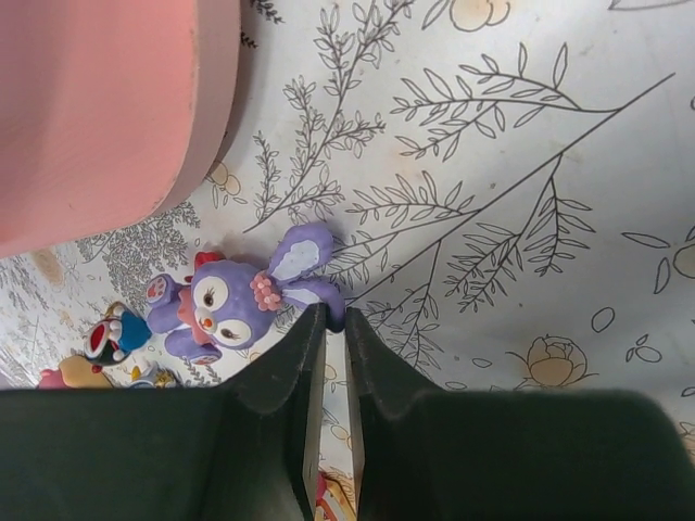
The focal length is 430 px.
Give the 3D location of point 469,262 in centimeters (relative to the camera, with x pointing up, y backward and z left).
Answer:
(0.1, -12.5, -3.8)

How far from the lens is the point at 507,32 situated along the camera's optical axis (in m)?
0.094

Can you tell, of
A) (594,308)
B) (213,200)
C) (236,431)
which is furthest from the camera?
(213,200)

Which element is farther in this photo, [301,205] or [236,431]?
[301,205]

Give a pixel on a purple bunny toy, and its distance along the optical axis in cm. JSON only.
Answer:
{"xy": [234, 304], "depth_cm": 14.7}

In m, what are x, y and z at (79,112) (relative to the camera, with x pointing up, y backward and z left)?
(0.052, -0.145, 0.089)

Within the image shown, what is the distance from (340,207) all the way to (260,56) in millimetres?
53

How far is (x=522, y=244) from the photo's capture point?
11.4 centimetres

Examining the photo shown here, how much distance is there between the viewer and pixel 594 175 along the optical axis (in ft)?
0.321

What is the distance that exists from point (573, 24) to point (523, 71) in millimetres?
12

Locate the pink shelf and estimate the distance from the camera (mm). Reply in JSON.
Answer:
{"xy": [98, 109], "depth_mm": 138}

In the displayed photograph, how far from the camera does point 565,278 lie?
11.2 cm

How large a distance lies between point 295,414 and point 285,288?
82mm

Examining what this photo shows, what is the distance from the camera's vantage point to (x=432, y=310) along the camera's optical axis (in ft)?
0.459

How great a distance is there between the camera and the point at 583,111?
0.094 metres

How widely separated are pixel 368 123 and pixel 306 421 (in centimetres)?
8.2

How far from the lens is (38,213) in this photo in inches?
7.85

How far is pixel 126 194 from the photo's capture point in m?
0.153

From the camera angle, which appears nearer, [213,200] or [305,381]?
[305,381]
